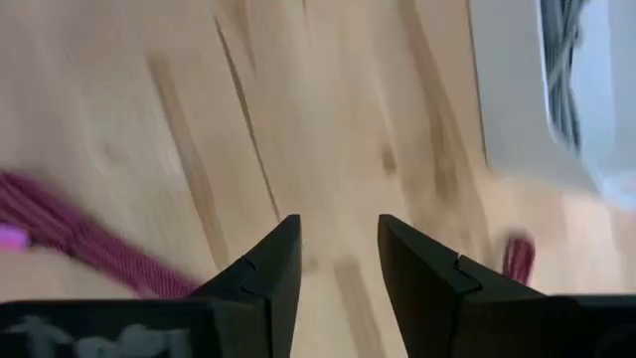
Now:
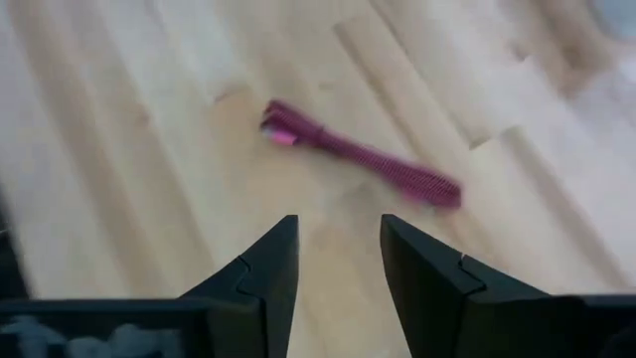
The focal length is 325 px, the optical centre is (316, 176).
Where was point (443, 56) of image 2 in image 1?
[298, 146]
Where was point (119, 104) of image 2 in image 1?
out of view
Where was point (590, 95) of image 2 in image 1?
[445, 236]
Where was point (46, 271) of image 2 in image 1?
out of view
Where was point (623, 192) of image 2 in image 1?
hidden
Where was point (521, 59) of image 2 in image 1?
[390, 170]
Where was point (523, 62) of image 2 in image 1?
[392, 175]
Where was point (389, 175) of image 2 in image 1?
hidden
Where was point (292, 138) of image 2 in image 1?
[23, 240]
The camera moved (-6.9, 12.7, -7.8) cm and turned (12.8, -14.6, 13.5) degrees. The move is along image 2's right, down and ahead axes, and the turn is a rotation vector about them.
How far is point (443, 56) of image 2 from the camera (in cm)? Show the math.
Same point in image 1: (298, 146)
Lens distortion: small
Without the rotation = (298, 146) rotated by (-12.8, 14.6, -13.5) degrees = (383, 214)
Shift in y = 214 - 56 = 158 px
Pixels from centre = 214 - 176 = 38 px
Depth = (focal length * move down - pixels from centre * move ahead) / shift = (325 * 12.7 - 38 * (-7.8)) / 158 = (4127.5 - (-296.4)) / 158 = 4423.9 / 158 = 28.0 cm
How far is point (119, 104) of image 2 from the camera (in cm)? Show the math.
Same point in image 1: out of view, so can't triangulate
Depth by eye: about 28.3 cm
